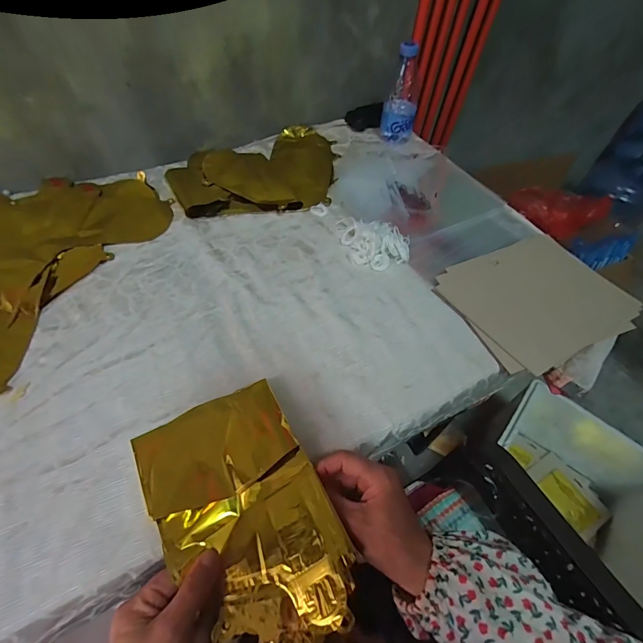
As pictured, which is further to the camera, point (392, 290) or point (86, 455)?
point (392, 290)

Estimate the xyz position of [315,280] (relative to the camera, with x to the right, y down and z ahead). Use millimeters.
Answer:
(-9, -58, 510)

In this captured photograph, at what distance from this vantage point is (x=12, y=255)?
48.6 centimetres

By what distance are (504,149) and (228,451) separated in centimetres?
130.0

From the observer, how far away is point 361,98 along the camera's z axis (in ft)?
2.441

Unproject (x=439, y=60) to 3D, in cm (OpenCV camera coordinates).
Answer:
(25.3, -55.8, 77.5)

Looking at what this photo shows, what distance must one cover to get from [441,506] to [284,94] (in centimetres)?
76.4

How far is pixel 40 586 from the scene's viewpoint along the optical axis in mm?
276

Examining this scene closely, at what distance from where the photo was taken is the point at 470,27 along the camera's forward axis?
2.475 ft

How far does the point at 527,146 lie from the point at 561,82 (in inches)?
7.47

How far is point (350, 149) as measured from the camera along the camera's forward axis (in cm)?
70.6

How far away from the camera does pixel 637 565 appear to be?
33.64 inches

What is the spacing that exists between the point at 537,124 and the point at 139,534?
4.984 ft

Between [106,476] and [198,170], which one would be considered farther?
[198,170]

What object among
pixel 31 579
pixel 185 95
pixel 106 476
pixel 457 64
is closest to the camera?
pixel 31 579

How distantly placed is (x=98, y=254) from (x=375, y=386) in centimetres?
42.3

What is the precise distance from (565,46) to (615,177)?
1.553 ft

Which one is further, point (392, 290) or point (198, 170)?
point (198, 170)

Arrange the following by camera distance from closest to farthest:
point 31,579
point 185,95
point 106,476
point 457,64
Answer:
1. point 31,579
2. point 106,476
3. point 185,95
4. point 457,64

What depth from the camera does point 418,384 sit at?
412 mm

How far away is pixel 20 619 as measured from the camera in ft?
0.866

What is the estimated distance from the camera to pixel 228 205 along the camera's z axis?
23.48 inches

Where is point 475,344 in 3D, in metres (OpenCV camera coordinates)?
(0.189, 0.029, 0.447)
